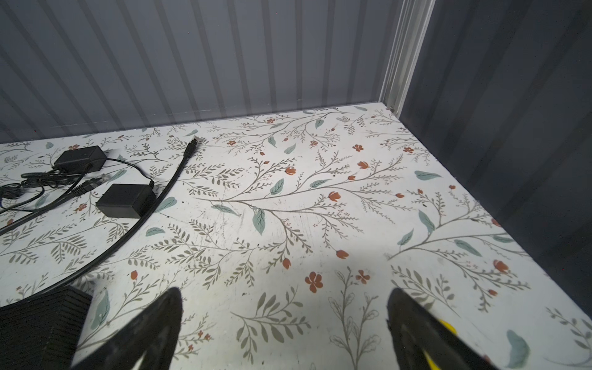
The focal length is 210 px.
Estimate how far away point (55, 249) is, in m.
0.239
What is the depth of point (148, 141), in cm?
38.6
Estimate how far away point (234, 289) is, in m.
0.196
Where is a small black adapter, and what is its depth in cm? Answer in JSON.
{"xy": [128, 199], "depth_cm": 25.0}
